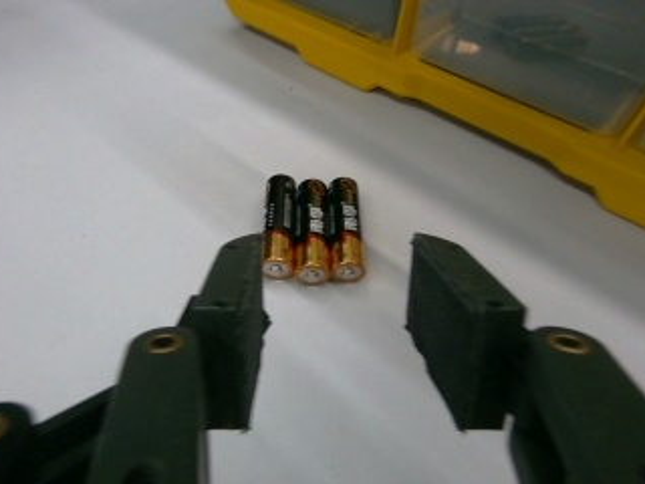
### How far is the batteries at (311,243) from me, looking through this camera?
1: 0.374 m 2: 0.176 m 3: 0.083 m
2

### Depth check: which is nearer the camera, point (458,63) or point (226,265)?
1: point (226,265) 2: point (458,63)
1

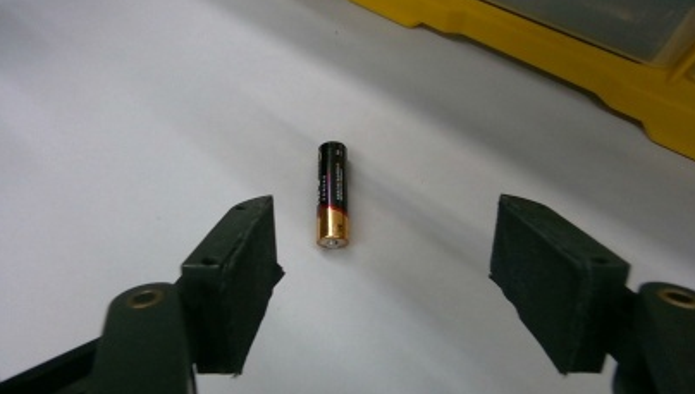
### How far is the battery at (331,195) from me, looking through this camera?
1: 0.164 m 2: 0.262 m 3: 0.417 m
1

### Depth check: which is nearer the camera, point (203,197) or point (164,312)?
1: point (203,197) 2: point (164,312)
2

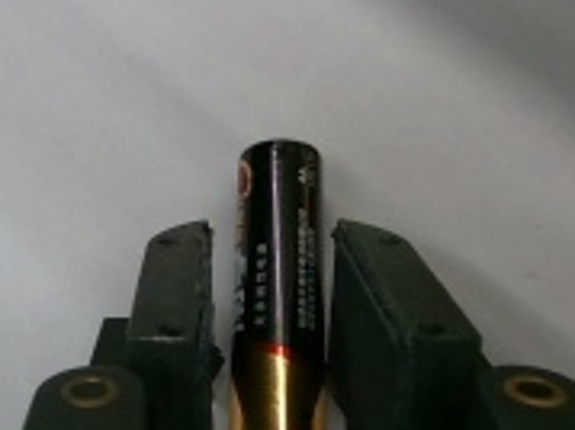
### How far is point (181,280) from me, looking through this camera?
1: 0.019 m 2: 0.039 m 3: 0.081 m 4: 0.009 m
3

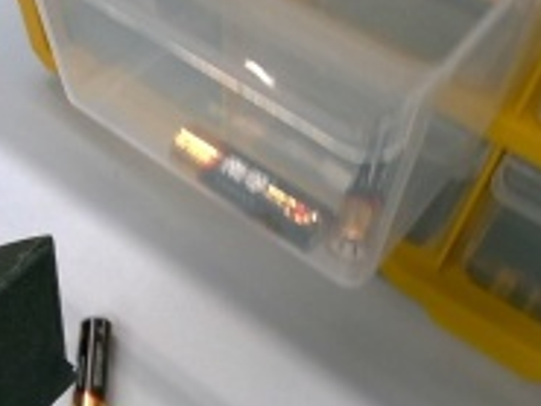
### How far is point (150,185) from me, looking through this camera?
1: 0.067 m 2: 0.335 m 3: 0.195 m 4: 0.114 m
2

